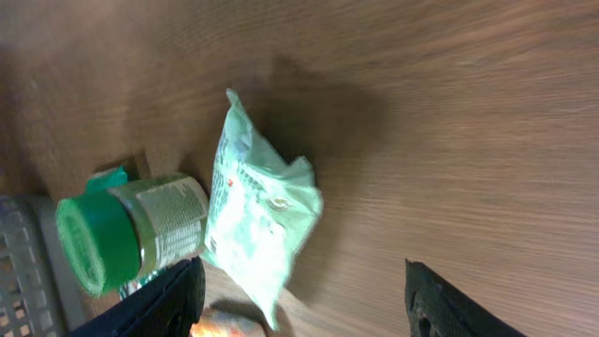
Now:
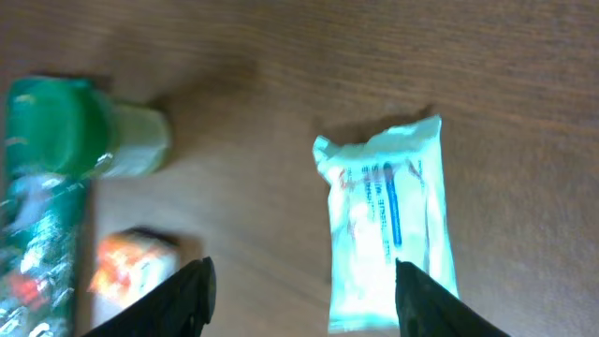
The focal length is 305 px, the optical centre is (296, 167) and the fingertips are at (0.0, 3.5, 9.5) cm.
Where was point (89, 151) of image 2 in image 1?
[117, 259]
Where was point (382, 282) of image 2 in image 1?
out of view
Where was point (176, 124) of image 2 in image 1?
[206, 182]
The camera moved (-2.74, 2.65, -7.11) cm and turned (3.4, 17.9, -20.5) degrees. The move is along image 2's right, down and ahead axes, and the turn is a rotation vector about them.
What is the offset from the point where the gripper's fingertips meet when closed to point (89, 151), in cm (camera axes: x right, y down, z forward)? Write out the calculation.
Match in image 1: (117, 259)
Lens distortion: small
Corrected for the turn = (117, 259) rotated by (-3.4, -17.9, 20.5) degrees = (-86, 198)
Shift in x = -86 - 89 = -175 px
Pixels from centre = -86 - 296 = -382 px
Depth = (focal length * move right - pixels from centre * move ahead) / shift = (305 * (-2.74) - (-382) * (-7.11)) / (-175) = (-835.7 - 2716.02) / (-175) = -3551.72 / (-175) = 20.3 cm
Right of the camera ~ -14.0 cm
Down from the camera ~ -1.1 cm
From the fingertips = (right, down, depth) - fingertips = (-14.0, -1.1, 20.3) - (0.0, 3.5, 9.5) = (-14.0, -4.6, 10.8) cm
Is that point where the fingertips would close? no
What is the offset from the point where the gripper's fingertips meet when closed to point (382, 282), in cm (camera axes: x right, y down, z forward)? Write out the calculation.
Match in image 1: out of view, so can't triangulate
Depth by eye ~ 17.7 cm
Right of the camera = (x - centre x) * depth / focal length = (382 - 296) * 17.7 / 305 = 5.0 cm
Down from the camera = (y - centre y) * depth / focal length = (282 - 167) * 17.7 / 305 = 6.7 cm
From the fingertips = (right, down, depth) - fingertips = (5.0, 6.7, 17.7) - (0.0, 3.5, 9.5) = (5.0, 3.2, 8.2) cm
Is that point where the fingertips would close? no
